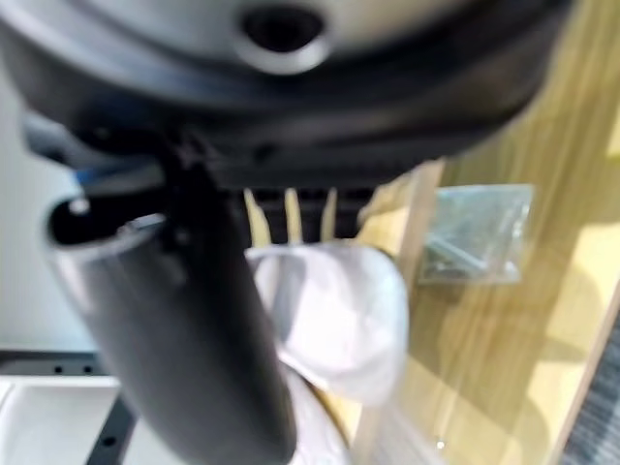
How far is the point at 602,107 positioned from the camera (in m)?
0.196

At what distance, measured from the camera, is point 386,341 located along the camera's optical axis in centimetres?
12.0

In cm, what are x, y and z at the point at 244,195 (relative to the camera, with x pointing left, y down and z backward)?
(2.4, -1.8, -10.9)

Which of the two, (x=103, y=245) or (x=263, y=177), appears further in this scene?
(x=263, y=177)

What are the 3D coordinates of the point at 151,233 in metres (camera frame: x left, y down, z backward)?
(0.026, -0.001, -0.048)

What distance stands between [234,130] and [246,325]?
4.0cm

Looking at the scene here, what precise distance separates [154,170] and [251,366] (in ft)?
0.149

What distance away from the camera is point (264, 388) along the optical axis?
7.0 centimetres

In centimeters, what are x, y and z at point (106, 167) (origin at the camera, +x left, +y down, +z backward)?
(3.5, -1.3, -5.1)

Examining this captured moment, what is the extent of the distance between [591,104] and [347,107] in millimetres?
258

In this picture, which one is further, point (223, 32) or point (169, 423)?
point (169, 423)

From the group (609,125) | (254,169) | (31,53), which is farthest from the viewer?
(609,125)

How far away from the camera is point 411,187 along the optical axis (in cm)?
12.5

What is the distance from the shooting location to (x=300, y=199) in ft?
0.416

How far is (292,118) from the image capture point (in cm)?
4.7

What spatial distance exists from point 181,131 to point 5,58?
0.084 ft

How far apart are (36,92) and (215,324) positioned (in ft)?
0.155

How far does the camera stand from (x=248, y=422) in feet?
0.227

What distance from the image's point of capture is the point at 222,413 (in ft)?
0.216

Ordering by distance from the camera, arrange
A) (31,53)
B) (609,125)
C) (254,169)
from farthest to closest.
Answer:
(609,125) → (254,169) → (31,53)

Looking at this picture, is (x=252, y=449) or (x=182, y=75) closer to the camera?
(x=182, y=75)

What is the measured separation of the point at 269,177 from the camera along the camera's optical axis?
0.221 ft

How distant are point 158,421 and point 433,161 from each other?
83 millimetres
